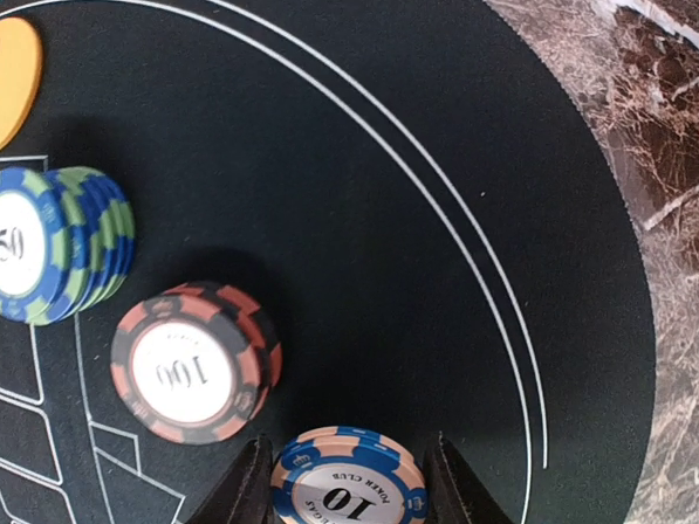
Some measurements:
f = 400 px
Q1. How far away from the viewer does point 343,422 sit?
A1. Roughly 10.5 centimeters.

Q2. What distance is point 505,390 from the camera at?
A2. Roughly 10.5 centimeters.

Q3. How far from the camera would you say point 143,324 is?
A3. Roughly 8.8 centimeters.

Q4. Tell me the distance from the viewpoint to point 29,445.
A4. Roughly 10.6 centimeters.

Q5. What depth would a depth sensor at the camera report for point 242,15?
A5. Roughly 9.2 centimeters.

